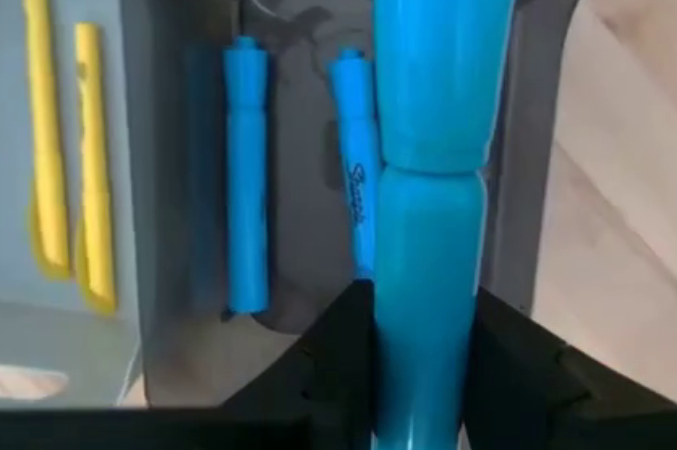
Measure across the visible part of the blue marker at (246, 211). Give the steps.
Real span ≈ 12.2 cm
Edges: (245, 37), (247, 313)
Span in pixels = √((247 - 245)² + (313 - 37)²) = 276 px
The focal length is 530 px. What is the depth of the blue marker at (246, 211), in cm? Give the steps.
Distance = focal length · real span / span in pixels = 530 · 12.2 / 276 = 23.4 cm
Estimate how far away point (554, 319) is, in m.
0.251
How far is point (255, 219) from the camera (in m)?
0.234
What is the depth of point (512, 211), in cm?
23.9
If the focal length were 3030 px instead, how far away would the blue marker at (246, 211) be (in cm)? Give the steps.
Distance = focal length · real span / span in pixels = 3030 · 12.2 / 276 = 133.9 cm
